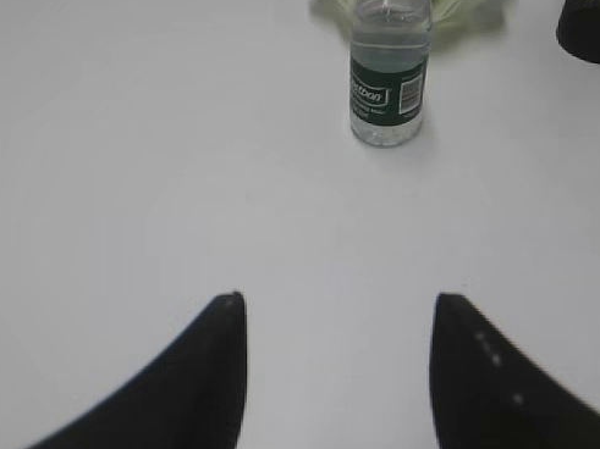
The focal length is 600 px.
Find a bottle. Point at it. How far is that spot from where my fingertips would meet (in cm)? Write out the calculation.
Where the fingertips would meet: at (337, 354), depth ≈ 12.0 cm
Bottle: at (392, 9), depth ≈ 40.0 cm
Ahead = object depth − fingertip depth = 40.0 − 12.0 = 28.0 cm
Right of the fingertips ≈ 4.3 cm
Down from the fingertips ≈ -14.7 cm
Straight-line distance = √(ahead² + right² + down²) = √(28.0² + 4.3² + (-14.7)²) = 31.9 cm
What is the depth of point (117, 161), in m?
0.478
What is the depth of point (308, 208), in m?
0.442
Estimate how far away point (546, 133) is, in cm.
48.8
